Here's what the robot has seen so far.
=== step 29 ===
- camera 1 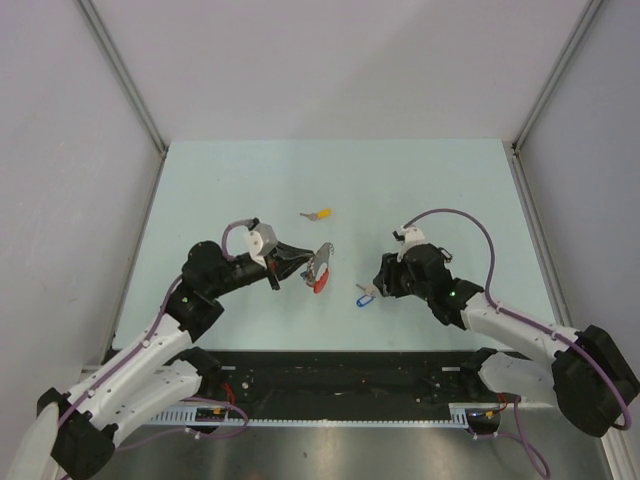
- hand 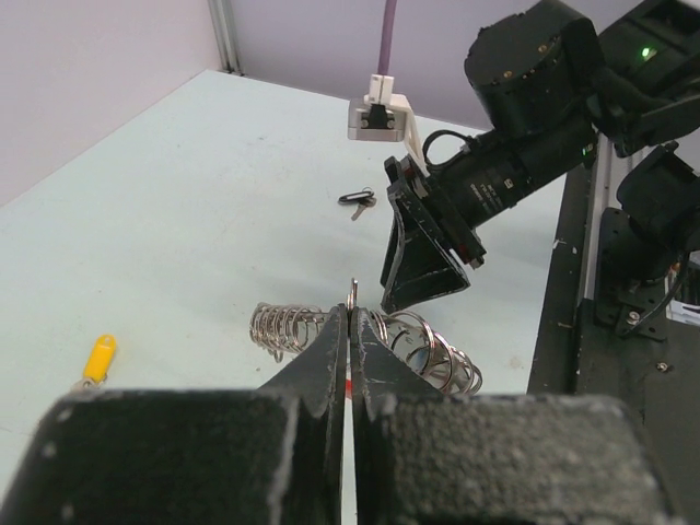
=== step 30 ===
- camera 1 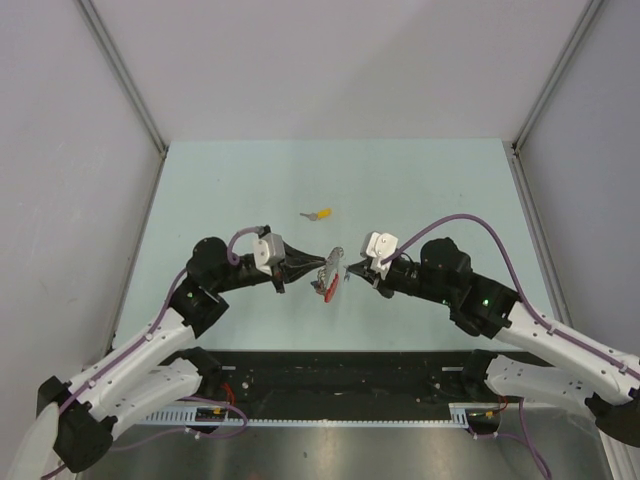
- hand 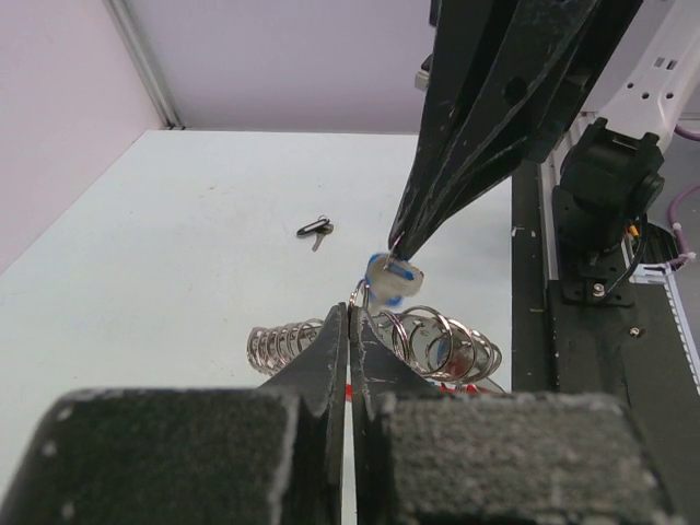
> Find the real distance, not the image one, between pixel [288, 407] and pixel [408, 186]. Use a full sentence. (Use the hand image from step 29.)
From pixel [288, 407] to pixel [408, 186] it is 28.0 cm.
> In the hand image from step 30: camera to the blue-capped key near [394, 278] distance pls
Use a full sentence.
The depth of the blue-capped key near [394, 278] is 20.1 cm.
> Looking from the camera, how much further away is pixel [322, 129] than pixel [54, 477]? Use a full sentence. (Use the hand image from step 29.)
With pixel [54, 477] set to zero depth, pixel [322, 129] sits at 67.6 cm.
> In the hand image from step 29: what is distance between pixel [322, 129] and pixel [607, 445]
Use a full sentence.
The straight-line distance between pixel [322, 129] and pixel [607, 445] is 71.9 cm.
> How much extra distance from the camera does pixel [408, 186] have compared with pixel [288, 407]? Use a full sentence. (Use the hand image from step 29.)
The depth of pixel [408, 186] minus the depth of pixel [288, 407] comes out to 26.7 cm.
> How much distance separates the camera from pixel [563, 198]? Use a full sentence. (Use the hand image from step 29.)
The image puts pixel [563, 198] at a depth of 60.3 cm.
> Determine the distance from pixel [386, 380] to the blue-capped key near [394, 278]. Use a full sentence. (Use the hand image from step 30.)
The actual distance between pixel [386, 380] and the blue-capped key near [394, 278] is close to 11.8 cm.
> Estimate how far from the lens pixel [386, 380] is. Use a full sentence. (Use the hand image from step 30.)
Seen from the camera, pixel [386, 380] lies at a depth of 8.5 cm.
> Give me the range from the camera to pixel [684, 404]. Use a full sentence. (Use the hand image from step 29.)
Relative to the camera, pixel [684, 404] sits at a depth of 39.3 cm.
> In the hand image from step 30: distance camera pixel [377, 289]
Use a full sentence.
The distance between the camera and pixel [377, 289] comes out to 20.3 cm.
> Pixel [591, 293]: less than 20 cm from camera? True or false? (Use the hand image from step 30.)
False
